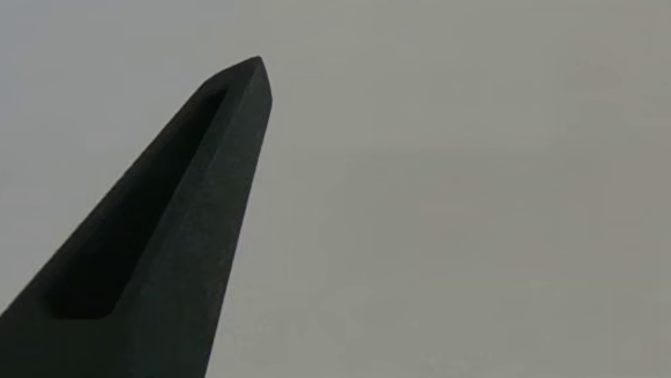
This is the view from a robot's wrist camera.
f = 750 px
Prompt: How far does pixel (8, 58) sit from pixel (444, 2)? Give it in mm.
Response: 179 millimetres

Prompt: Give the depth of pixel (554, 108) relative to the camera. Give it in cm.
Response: 25.9 centimetres

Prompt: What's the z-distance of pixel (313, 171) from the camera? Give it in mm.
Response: 259 millimetres

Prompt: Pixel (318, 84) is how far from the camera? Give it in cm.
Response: 28.8 centimetres

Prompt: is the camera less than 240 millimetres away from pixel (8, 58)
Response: No

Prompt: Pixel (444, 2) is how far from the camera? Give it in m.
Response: 0.310 metres

